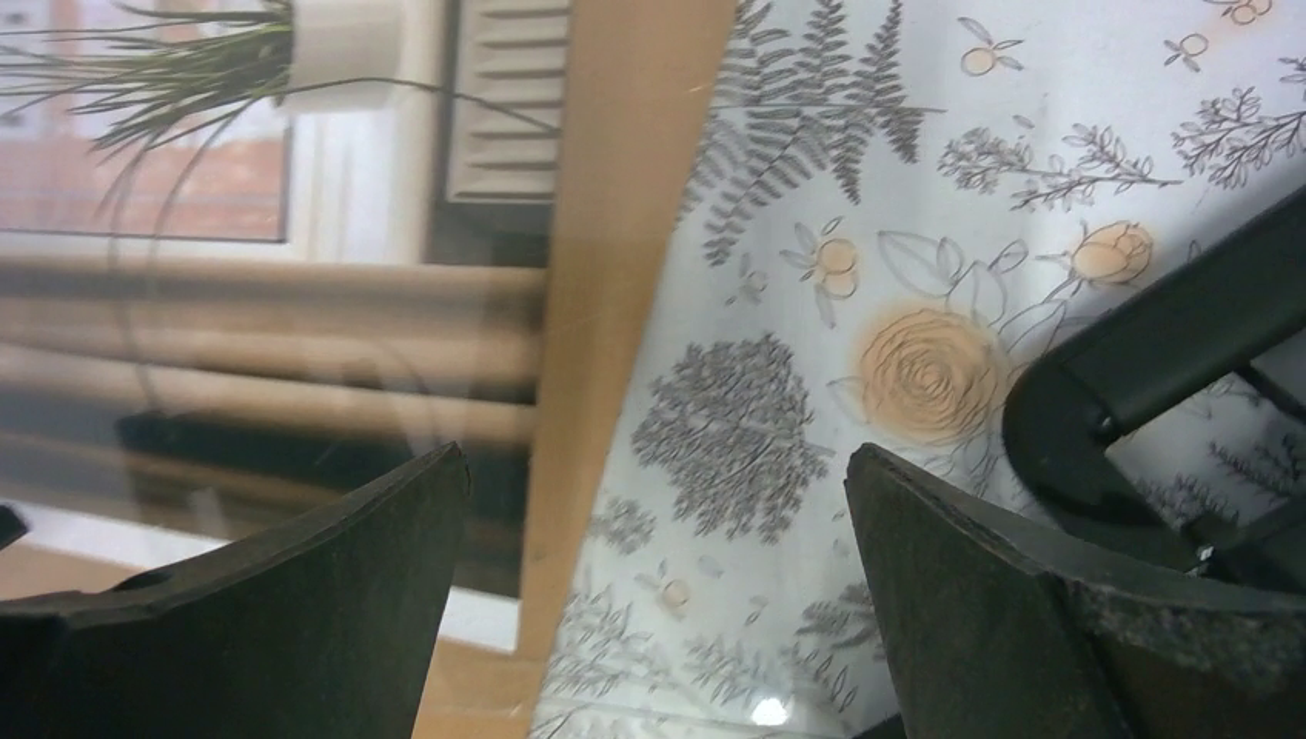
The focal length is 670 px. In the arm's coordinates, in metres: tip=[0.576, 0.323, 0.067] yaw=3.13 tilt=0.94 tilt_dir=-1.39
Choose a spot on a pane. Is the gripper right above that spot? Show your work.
Pane: at (56, 176)
Where the gripper would land: (707, 442)
Offset right in the picture ≈ -0.269 m
Offset up in the picture ≈ 0.107 m
Picture right, in the arm's axes = (cos(yaw), sin(yaw)) = (cos(3.13), sin(3.13)) = (-1.000, 0.012)
Picture up, in the arm's axes = (-sin(yaw), cos(yaw)) = (-0.012, -1.000)
Move = offset right * picture right + offset up * picture up = -0.269 * (-1.000, 0.012) + 0.107 * (-0.012, -1.000) = (0.268, -0.110) m
Goal = tip + move = (0.576, 0.323) + (0.268, -0.110) = (0.844, 0.213) m
Length of the move = sqrt(0.268^2 + (-0.110)^2) = 0.290 m
Lined up (within 0.02 m)? 0.290 >= 0.02, so no
